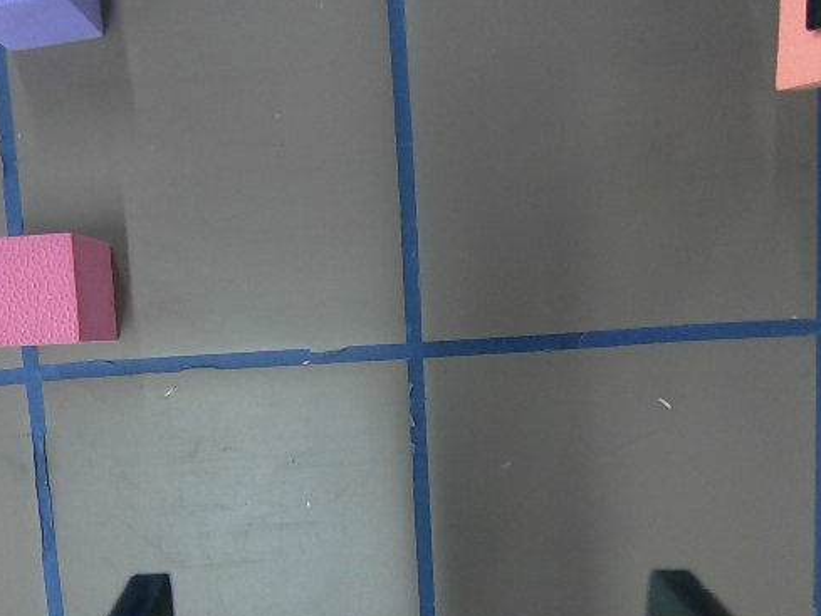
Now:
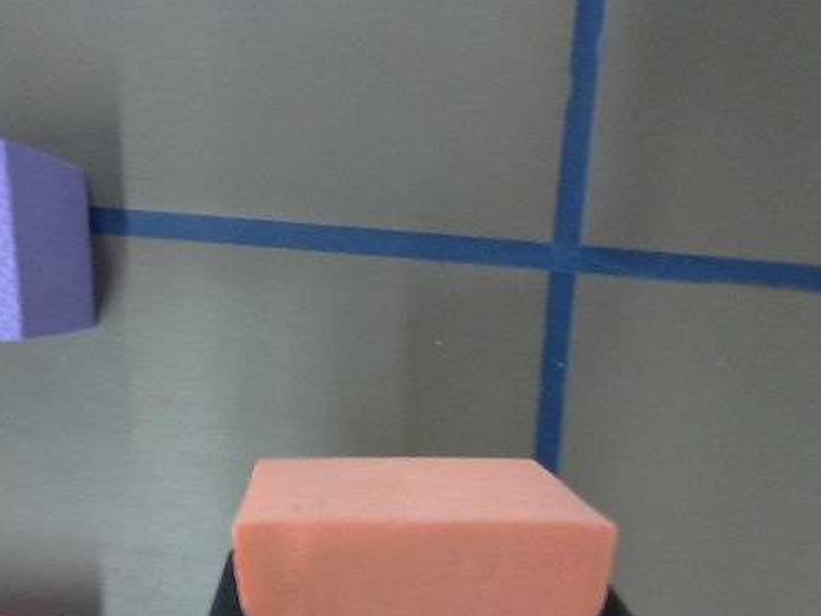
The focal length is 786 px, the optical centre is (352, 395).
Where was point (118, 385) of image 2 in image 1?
[121, 72]
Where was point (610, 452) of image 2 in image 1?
[440, 60]
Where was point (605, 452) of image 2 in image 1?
[437, 60]
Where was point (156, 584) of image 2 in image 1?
[163, 206]
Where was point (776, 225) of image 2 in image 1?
out of view
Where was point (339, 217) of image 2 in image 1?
out of view
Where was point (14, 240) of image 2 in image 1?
out of view
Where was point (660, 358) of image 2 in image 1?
out of view
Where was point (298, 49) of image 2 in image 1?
out of view
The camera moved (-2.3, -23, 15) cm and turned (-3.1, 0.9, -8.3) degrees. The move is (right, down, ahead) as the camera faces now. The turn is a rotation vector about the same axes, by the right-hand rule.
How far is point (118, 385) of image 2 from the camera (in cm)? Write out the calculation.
Match in image 1: (121, 72)
Lens distortion: small
Corrected for the turn = (121, 72) rotated by (3.1, -0.9, 8.3) degrees = (155, -12)
Disparity in y = -12 - 385 = -397 px
Pixels from centre = -12 - 395 = -407 px
Depth = (focal length * move down - pixels from centre * move ahead) / disparity = (786 * (-23) - (-407) * 15) / (-397) = (-18078 - (-6105)) / (-397) = -11973 / (-397) = 30.2 cm
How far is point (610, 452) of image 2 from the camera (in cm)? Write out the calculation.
Match in image 1: (440, 60)
Lens distortion: small
Corrected for the turn = (440, 60) rotated by (3.1, -0.9, 8.3) degrees = (481, 25)
Disparity in y = 25 - 452 = -427 px
Pixels from centre = 25 - 395 = -370 px
Depth = (focal length * move down - pixels from centre * move ahead) / disparity = (786 * (-23) - (-370) * 15) / (-427) = (-18078 - (-5550)) / (-427) = -12528 / (-427) = 29.3 cm
